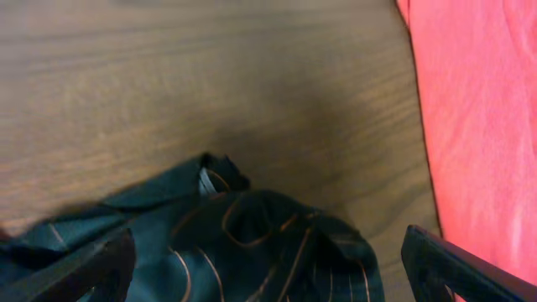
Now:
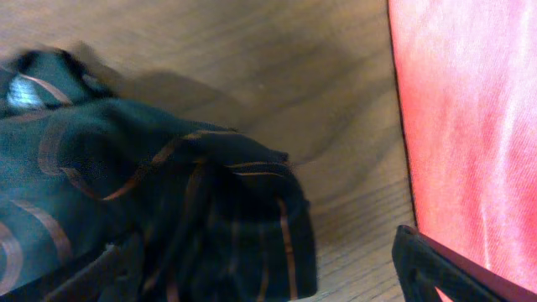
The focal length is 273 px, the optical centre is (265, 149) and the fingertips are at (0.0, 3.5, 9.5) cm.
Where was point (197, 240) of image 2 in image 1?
[305, 284]
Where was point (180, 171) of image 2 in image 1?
[297, 236]
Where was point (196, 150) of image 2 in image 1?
[308, 224]
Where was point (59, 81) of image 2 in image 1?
[225, 175]
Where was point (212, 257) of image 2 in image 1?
[312, 295]
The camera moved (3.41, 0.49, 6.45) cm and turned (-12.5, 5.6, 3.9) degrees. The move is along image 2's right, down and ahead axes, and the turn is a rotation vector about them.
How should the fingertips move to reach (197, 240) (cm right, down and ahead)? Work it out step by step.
In image 1: (305, 284)
Lens distortion: small
Corrected for the turn = (305, 284) rotated by (12.5, -5.6, -3.9) degrees = (282, 213)
Parallax in x = 282 - 197 = 85 px
Pixels from centre = 282 - 265 = 17 px
Depth = (focal length · move right - pixels from centre · move ahead) / parallax = (273 · 3.41 - 17 · 6.45) / 85 = (930.93 - 109.65) / 85 = 821.28 / 85 = 9.7 cm
Right of the camera = (x - centre x) · depth / focal length = (197 - 265) · 9.7 / 273 = -2.4 cm
Down from the camera = (y - centre y) · depth / focal length = (240 - 149) · 9.7 / 273 = 3.2 cm
From the fingertips = (right, down, depth) - fingertips = (-2.4, 3.2, 9.7) - (0.0, 3.5, 9.5) = (-2.4, -0.3, 0.2) cm
Between the fingers? maybe
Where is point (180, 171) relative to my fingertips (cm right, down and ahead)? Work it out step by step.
In image 1: (297, 236)
Lens distortion: small
Corrected for the turn = (297, 236) rotated by (12.5, -5.6, -3.9) degrees = (273, 172)
Parallax in x = 273 - 180 = 93 px
Pixels from centre = 273 - 265 = 8 px
Depth = (focal length · move right - pixels from centre · move ahead) / parallax = (273 · 3.41 - 8 · 6.45) / 93 = (930.93 - 51.6) / 93 = 879.33 / 93 = 9.5 cm
Right of the camera = (x - centre x) · depth / focal length = (180 - 265) · 9.5 / 273 = -3.0 cm
Down from the camera = (y - centre y) · depth / focal length = (171 - 149) · 9.5 / 273 = 0.8 cm
From the fingertips = (right, down, depth) - fingertips = (-3.0, 0.8, 9.5) - (0.0, 3.5, 9.5) = (-3.0, -2.7, 0.0) cm
Between the fingers? no
